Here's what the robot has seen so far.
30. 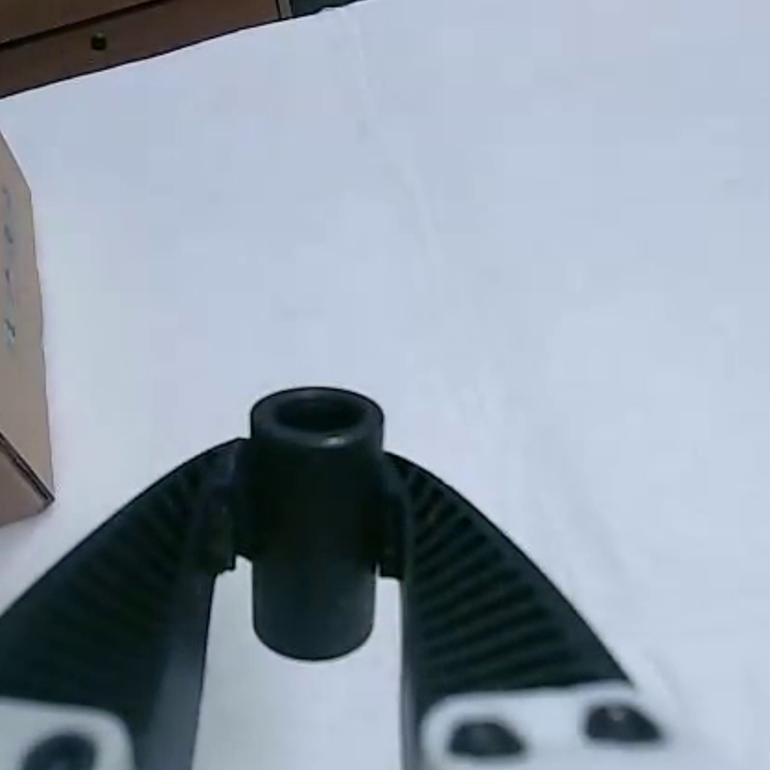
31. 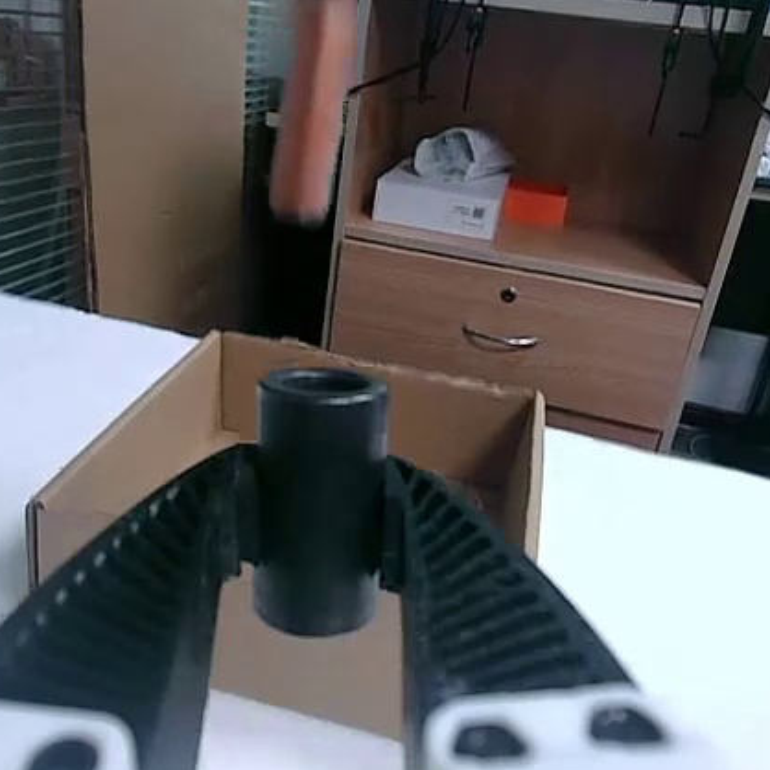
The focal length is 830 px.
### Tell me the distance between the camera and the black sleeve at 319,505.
12 centimeters.

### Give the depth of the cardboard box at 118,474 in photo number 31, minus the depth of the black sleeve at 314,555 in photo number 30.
16 centimeters.

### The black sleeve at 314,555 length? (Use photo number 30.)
4 centimeters.

